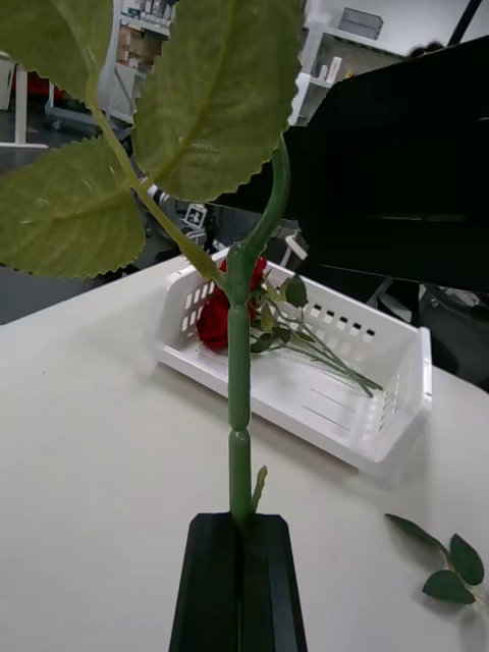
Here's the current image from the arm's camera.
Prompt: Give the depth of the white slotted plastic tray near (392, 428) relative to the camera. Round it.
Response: 51 cm

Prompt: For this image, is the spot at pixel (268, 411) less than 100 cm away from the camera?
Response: Yes

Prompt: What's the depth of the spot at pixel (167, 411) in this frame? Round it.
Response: 49 cm

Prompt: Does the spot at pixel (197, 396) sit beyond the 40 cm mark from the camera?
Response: Yes

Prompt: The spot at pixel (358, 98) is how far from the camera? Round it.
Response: 13 cm

